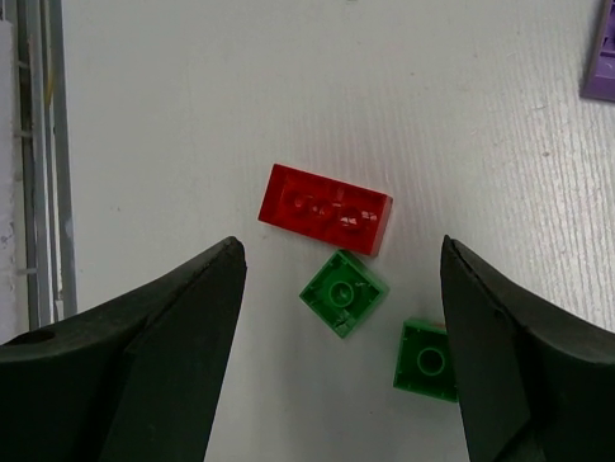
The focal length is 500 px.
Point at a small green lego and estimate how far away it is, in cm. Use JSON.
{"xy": [426, 372], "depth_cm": 23.5}
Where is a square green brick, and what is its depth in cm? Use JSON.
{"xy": [344, 292], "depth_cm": 25.3}
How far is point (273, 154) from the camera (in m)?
0.289
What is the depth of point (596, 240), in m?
0.243
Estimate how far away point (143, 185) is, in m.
0.309
